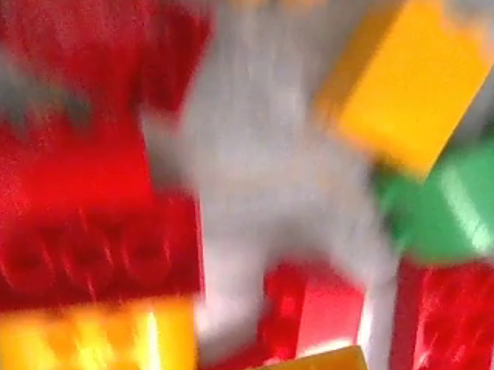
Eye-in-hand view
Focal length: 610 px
Question: Would the green brick near x=462, y=215 have to move leftward in the picture to reach its centre? Return JSON.
Answer: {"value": "yes"}

Question: Would someone who claims the yellow lego near x=408, y=78 lies left of the image centre be mistaken? Return JSON.
Answer: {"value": "yes"}

Question: To spot the red lego near x=445, y=328 near the end of an edge-to-edge sweep of the photo, should the sweep begin at the right or left edge? Return JSON.
Answer: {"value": "left"}

Question: Which of the green brick near x=462, y=215 or the red lego near x=445, y=328 sits with a smaller gap to the image's upper border? Return JSON.
Answer: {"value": "the green brick"}

